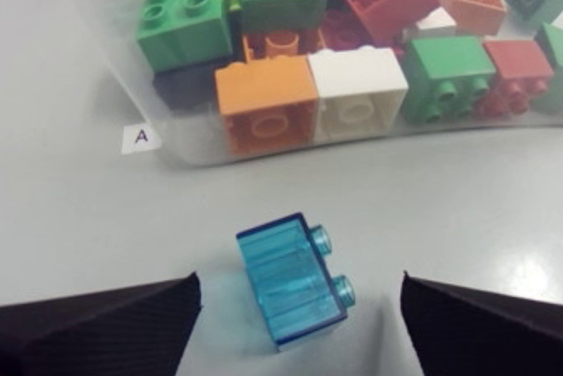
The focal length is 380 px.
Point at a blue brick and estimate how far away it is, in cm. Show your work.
Position in the image: (289, 282)
Edge pixels: (273, 221), (318, 330)
Size in pixels = √((318 − 273)² + (330 − 221)²) = 118 px
Physical size ≈ 3.1 cm
Distance from the camera = focal length × physical size / size in pixels = 380 × 3.1 / 118 = 10.0 cm
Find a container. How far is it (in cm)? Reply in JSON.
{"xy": [357, 94], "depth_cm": 11.9}
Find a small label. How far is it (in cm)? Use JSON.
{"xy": [136, 138], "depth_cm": 14.9}
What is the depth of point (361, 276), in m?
0.125
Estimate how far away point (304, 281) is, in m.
0.094
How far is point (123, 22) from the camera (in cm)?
7.7
